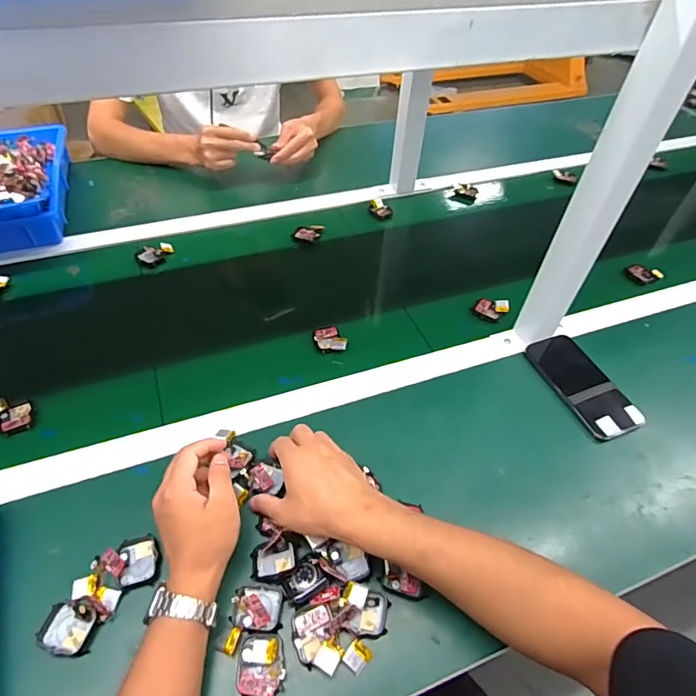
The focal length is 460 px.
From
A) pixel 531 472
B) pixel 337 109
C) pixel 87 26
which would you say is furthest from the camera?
pixel 337 109

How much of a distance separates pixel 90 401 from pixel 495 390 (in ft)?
1.66

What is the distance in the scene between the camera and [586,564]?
0.47 meters

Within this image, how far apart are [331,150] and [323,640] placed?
1016mm

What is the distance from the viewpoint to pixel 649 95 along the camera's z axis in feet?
1.33

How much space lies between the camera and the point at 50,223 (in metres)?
0.72

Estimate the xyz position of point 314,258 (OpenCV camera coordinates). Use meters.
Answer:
(-0.092, -0.248, 1.264)

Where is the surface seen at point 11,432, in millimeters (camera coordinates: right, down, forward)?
(-387, 97, 521)

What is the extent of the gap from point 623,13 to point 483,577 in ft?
1.54

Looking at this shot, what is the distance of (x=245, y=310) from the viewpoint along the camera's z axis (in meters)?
1.30

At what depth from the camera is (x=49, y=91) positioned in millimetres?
279

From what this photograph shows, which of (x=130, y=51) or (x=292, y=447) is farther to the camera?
(x=292, y=447)

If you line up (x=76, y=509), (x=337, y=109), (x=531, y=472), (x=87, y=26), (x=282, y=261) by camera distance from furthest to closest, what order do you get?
(x=282, y=261) > (x=337, y=109) > (x=531, y=472) > (x=76, y=509) > (x=87, y=26)

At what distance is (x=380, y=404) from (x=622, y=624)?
31.8 cm

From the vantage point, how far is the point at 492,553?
38.3 cm

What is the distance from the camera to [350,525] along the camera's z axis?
1.315ft

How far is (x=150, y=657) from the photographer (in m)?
0.35

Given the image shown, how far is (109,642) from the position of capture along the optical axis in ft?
1.32

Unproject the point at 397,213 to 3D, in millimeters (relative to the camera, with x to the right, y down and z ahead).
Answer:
(100, -272, 926)

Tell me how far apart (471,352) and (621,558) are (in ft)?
0.95

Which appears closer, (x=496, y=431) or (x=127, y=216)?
(x=496, y=431)

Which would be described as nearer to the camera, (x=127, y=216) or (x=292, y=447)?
(x=292, y=447)

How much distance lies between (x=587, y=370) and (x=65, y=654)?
25.44 inches
